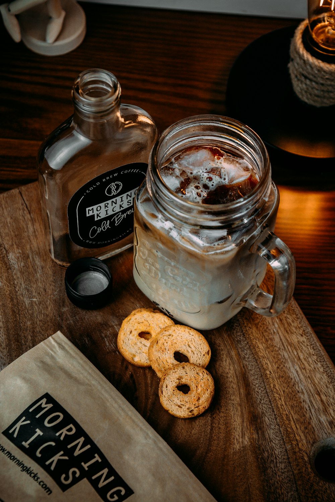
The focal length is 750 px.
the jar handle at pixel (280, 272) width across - 2.8 centimeters.
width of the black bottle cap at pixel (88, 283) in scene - 3.2 centimeters.
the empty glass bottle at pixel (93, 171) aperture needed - 6.7 centimeters.
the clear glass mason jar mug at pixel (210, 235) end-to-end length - 12.7 centimeters.
